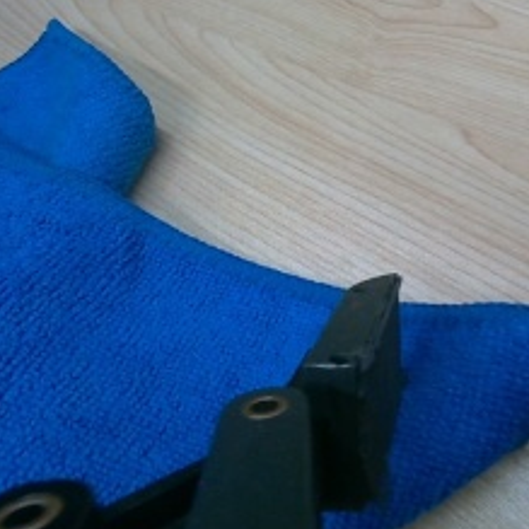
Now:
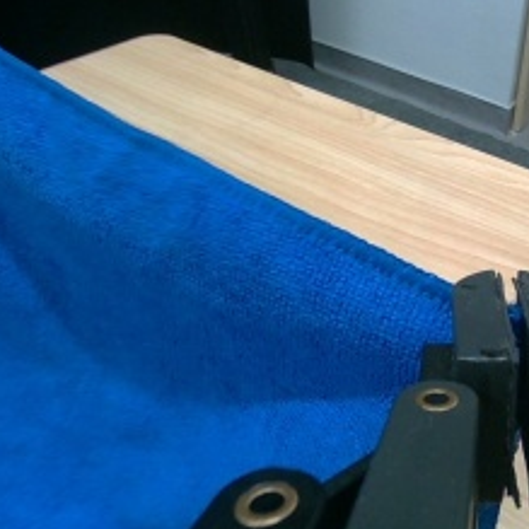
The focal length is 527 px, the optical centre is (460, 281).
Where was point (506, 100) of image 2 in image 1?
out of view
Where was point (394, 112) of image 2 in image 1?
out of view
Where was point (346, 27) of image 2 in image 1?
out of view
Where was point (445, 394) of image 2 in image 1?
on the gripper
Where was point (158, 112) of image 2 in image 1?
out of view
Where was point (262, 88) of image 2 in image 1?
out of view
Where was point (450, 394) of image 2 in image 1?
on the gripper
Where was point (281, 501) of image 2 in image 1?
on the gripper
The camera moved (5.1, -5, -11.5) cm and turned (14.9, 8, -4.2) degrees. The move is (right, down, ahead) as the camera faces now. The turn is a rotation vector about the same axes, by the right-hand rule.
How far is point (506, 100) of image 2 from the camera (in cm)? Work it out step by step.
Match in image 1: out of view, so can't triangulate
Estimated depth ≈ 155.3 cm
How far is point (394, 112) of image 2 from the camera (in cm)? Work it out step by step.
Match in image 1: out of view, so can't triangulate
Estimated depth ≈ 162.5 cm
